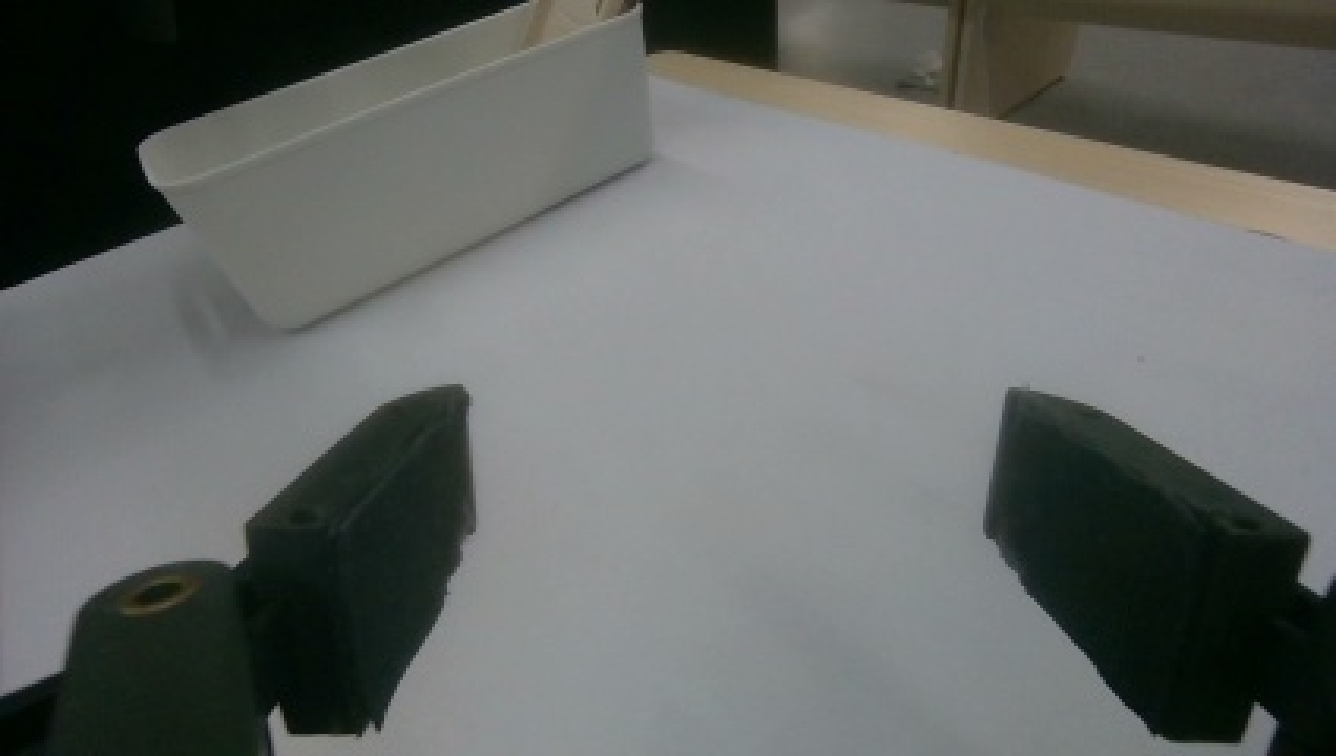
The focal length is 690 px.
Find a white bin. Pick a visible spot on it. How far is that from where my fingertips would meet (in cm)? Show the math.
Where the fingertips would meet: pixel (721, 418), depth ≈ 11.2 cm
White bin: pixel (335, 181), depth ≈ 34.1 cm
Forward = object depth − fingertip depth = 34.1 − 11.2 = 22.9 cm
Right of the fingertips ≈ -17.5 cm
Down from the fingertips ≈ -10.5 cm
Total distance = √(forward² + right² + down²) = √(22.9² + (-17.5)² + (-10.5)²) = 30.7 cm
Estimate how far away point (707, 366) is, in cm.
30.3
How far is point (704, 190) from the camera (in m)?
0.421
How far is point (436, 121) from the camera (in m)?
0.356
